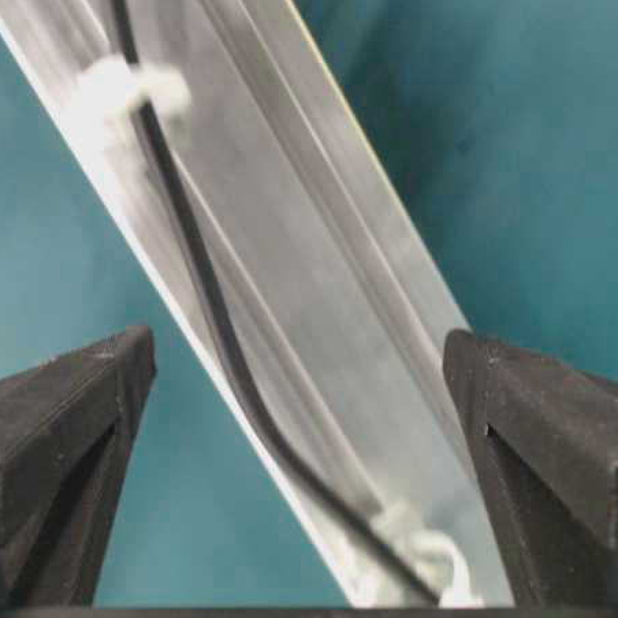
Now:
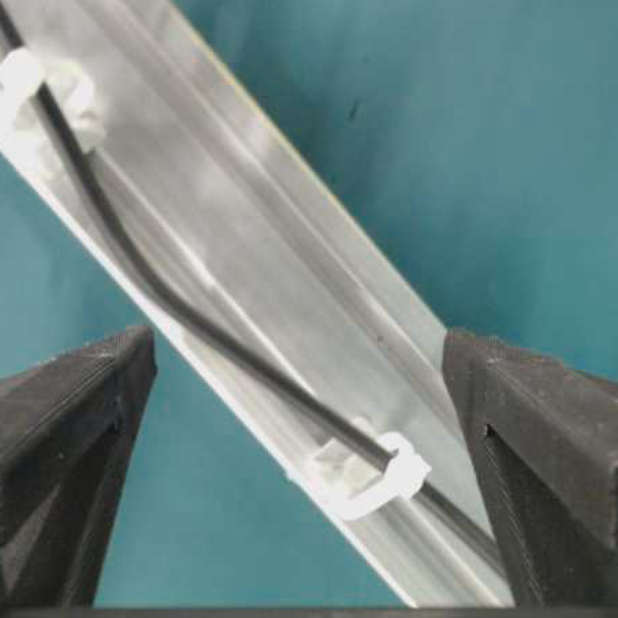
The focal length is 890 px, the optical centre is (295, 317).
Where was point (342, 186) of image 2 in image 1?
[432, 226]
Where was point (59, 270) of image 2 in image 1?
[100, 266]
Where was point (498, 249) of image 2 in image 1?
[586, 325]
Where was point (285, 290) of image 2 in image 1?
[351, 347]
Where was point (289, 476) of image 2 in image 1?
[310, 533]
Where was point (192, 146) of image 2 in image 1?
[279, 166]
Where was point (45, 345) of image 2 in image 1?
[71, 347]
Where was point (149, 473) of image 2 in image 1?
[160, 505]
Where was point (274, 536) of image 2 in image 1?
[281, 592]
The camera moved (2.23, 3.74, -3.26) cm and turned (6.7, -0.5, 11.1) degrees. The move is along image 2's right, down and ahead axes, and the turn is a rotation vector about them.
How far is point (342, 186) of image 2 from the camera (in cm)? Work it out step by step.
Same point in image 1: (432, 226)
Lens distortion: small
Without the rotation = (432, 226) rotated by (-6.7, 0.5, -11.1) degrees = (429, 304)
Parallax in y = 304 - 186 = 118 px
Pixels from centre = 304 - 317 = -13 px
Depth = (focal length * move down - pixels from centre * move ahead) / parallax = (890 * 3.74 - (-13) * (-3.26)) / 118 = (3328.6 - 42.38) / 118 = 3286.22 / 118 = 27.8 cm
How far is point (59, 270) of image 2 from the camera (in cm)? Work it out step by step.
Same point in image 1: (100, 266)
Lens distortion: small
Without the rotation = (100, 266) rotated by (-6.7, 0.5, -11.1) degrees = (111, 407)
Parallax in y = 407 - 270 = 137 px
Pixels from centre = 407 - 317 = 90 px
Depth = (focal length * move down - pixels from centre * move ahead) / parallax = (890 * 3.74 - 90 * (-3.26)) / 137 = (3328.6 - (-293.4)) / 137 = 3622 / 137 = 26.4 cm
